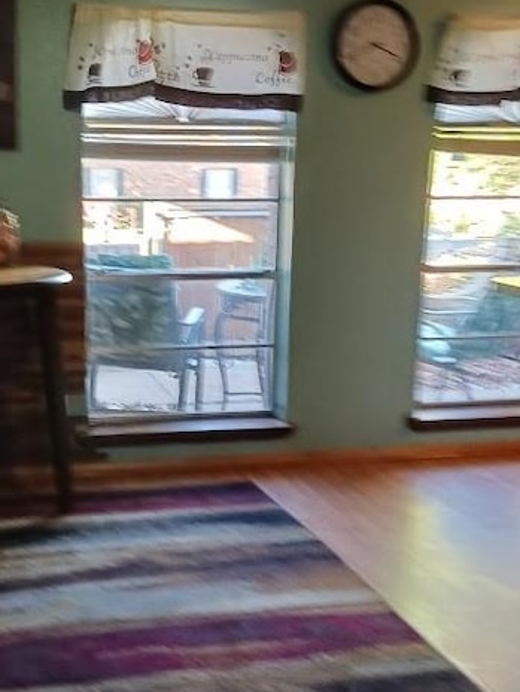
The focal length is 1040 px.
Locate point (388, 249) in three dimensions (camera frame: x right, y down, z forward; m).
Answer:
(0.52, -0.39, 4.34)

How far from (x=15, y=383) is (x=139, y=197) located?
2.89 feet

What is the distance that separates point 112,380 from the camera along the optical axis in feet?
13.9

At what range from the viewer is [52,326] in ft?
11.4

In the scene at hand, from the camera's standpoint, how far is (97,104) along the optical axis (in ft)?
12.9

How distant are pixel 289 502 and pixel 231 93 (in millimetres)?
1551

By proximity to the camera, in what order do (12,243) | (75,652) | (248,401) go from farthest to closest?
(248,401), (12,243), (75,652)

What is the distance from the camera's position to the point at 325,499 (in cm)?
388

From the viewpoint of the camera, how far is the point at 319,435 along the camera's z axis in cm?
437

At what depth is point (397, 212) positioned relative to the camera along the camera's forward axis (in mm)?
4326

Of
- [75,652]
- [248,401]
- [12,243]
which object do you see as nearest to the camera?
[75,652]

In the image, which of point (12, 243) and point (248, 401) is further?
point (248, 401)

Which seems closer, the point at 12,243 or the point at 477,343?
the point at 12,243

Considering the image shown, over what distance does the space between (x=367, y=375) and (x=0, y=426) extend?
1533 mm

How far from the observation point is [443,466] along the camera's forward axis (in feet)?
14.4

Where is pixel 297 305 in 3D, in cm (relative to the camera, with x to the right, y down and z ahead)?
(15, -16, 426)

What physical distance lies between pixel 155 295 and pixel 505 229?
1.56 m

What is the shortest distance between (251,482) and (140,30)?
175 cm

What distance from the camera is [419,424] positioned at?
4477 millimetres

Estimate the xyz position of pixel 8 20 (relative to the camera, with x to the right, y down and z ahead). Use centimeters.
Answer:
(-90, -117, 374)

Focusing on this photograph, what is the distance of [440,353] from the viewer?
4643 mm

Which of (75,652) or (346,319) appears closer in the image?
(75,652)

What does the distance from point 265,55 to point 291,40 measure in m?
0.12
